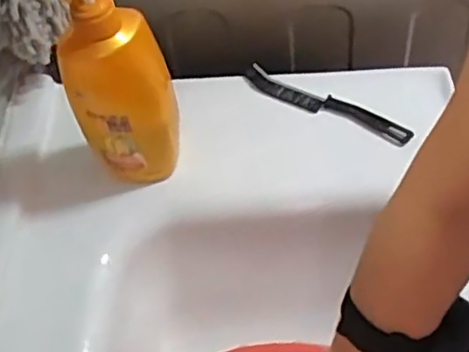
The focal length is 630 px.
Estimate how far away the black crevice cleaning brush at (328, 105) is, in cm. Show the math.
Opposite edges: (244, 73), (409, 141)
Actual size across the line of sight ≈ 20.6 cm
Apparent size = √((409 - 244)² + (141 - 73)²) = 178 px
Distance = focal length × actual size / apparent size = 630 × 20.6 / 178 = 72.9 cm
